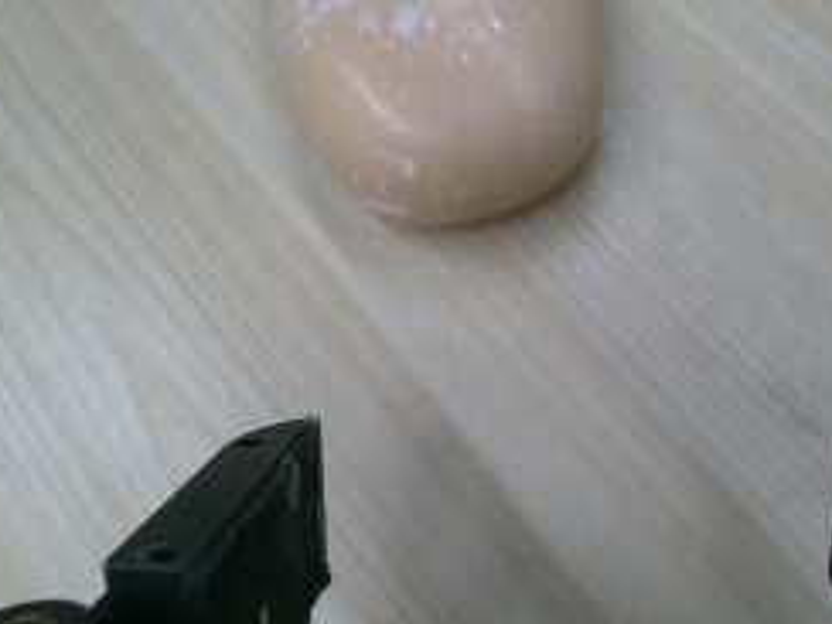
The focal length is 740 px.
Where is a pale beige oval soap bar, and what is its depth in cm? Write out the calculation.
Pixel: (444, 86)
Opposite edges: (298, 112), (601, 112)
Size in the image = 601 − 298 = 303 px
Actual size ≈ 5.0 cm
Distance = focal length × actual size / size in the image = 740 × 5.0 / 303 = 12.2 cm
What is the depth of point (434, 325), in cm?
13.5
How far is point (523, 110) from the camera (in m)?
0.116
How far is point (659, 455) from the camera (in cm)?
12.7
